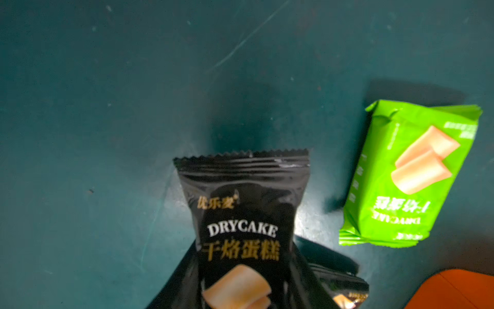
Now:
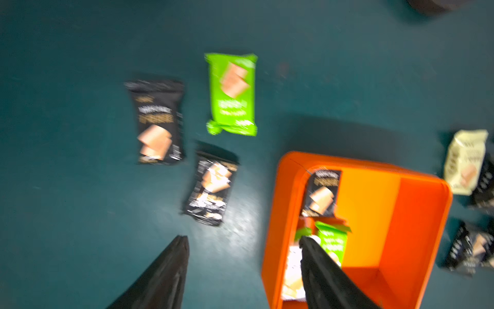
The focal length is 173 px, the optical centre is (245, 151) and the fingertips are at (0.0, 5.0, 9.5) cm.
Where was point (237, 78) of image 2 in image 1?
[432, 158]
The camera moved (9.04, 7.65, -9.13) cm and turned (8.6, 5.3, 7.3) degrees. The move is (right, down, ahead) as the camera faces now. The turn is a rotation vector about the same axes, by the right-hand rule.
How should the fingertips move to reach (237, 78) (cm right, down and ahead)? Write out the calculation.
In image 1: (432, 158)
Lens distortion: small
With the camera's turn undone = (432, 158) rotated by (-8.6, -5.3, -7.3) degrees = (402, 161)
Disparity in x = 402 − 237 = 165 px
Pixels from centre = 402 − 245 = 157 px
Depth = (focal length × move right − pixels from centre × move ahead) / disparity = (173 × 9.04 − 157 × (-9.13)) / 165 = (1563.92 − (-1433.41)) / 165 = 2997.33 / 165 = 18.2 cm
Right of the camera ≈ -0.8 cm
Down from the camera ≈ -7.1 cm
From the fingertips = (right, down, depth) − fingertips = (-0.8, -7.1, 18.2) − (0.0, 5.0, 9.5) = (-0.8, -12.1, 8.7) cm
Would the fingertips close on that exact spot? no
